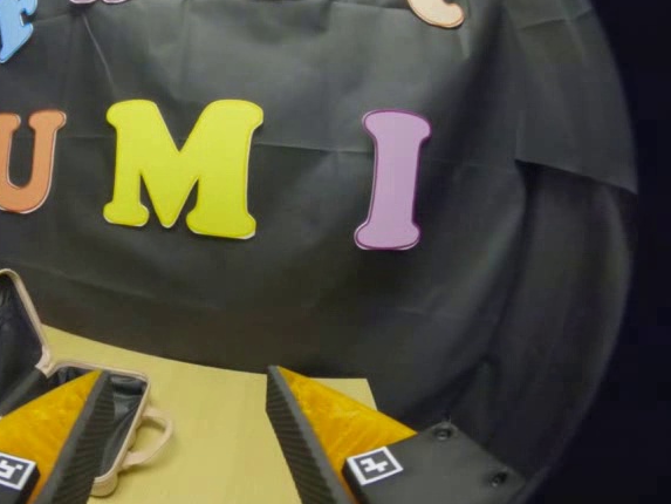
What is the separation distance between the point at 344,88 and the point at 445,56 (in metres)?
0.271

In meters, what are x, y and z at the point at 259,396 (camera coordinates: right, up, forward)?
(-0.152, -0.381, 0.831)

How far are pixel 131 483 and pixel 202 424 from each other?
22.4 cm

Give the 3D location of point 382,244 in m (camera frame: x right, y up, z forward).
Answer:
(0.104, 0.019, 0.833)

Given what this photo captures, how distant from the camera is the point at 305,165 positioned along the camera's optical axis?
77.9 centimetres

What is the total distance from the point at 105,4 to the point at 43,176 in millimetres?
555

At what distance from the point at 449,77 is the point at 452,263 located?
1.520 ft

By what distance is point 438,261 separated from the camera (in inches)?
34.50

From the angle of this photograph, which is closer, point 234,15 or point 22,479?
point 22,479

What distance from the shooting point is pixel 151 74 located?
0.706 meters

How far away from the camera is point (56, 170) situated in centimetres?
74.9

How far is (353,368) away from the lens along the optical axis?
923 mm

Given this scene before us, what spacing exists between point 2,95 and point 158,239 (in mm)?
707

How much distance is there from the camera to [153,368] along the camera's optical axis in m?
0.829

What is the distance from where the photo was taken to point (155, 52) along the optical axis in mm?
695

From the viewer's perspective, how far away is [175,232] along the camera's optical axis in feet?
2.588

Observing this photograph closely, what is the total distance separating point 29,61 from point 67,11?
201mm

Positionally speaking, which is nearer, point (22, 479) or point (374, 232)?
point (22, 479)

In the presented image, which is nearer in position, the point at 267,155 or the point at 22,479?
the point at 22,479

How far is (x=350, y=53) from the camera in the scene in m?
0.740

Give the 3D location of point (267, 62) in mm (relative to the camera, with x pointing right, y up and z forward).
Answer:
(-111, 454, 725)
